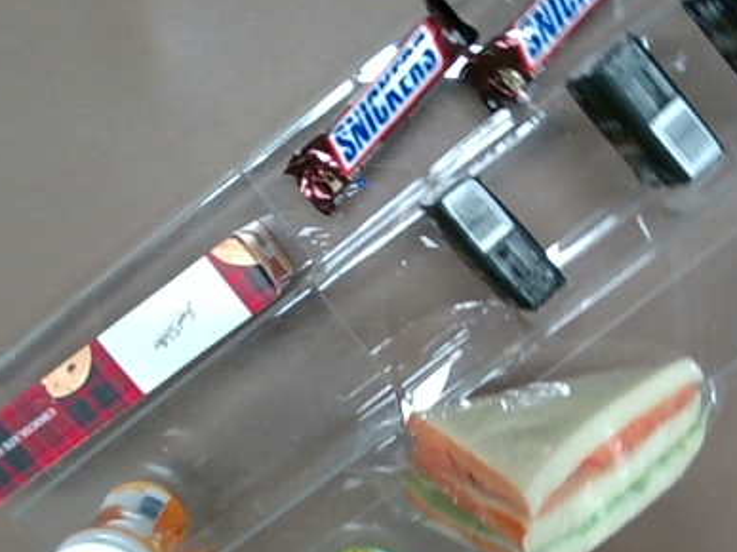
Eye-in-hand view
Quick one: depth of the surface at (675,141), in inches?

About 13.7 in.

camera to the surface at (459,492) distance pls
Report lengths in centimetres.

Looks like 29.6 cm.

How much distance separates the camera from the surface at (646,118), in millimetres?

Approximately 346 mm.

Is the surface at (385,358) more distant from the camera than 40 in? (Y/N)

N.

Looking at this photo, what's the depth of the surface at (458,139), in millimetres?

485 mm, roughly.

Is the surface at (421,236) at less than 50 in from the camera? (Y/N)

Y.

